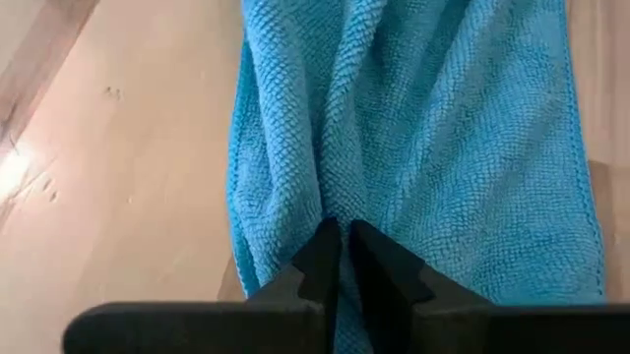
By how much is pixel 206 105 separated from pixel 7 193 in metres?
0.079

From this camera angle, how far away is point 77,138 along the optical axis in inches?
4.90

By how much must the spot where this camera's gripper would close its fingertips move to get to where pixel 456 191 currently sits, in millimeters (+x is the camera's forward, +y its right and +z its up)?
(6, 40, 15)

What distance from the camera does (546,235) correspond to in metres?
0.114

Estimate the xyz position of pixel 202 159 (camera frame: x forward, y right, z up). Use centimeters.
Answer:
(12.4, -4.5, 0.8)

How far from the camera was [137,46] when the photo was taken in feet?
0.450

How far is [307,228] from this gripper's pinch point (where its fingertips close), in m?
0.015

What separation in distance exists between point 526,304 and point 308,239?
0.262ft

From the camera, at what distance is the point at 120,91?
13.1 centimetres

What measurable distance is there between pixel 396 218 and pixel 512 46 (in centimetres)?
8.9

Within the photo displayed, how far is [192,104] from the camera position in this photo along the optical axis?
13.1 centimetres

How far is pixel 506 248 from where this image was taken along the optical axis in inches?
4.48

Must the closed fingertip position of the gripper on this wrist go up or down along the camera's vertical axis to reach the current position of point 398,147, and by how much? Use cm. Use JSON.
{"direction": "up", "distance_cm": 3.1}

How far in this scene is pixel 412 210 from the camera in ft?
0.372

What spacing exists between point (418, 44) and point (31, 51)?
0.163 metres

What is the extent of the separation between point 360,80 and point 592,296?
0.368 ft

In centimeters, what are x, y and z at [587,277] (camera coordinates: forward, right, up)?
(11.0, 9.4, -3.4)

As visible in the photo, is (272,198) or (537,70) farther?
(537,70)

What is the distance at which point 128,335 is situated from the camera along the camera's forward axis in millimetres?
35

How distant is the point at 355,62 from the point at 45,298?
13.5cm

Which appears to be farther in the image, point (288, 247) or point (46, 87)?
point (46, 87)

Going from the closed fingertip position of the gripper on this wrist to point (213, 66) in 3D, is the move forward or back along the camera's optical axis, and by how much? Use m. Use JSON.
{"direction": "forward", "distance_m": 0.027}

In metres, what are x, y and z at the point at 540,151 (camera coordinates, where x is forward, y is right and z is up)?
(0.121, 0.086, 0.011)

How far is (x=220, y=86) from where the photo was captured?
134mm
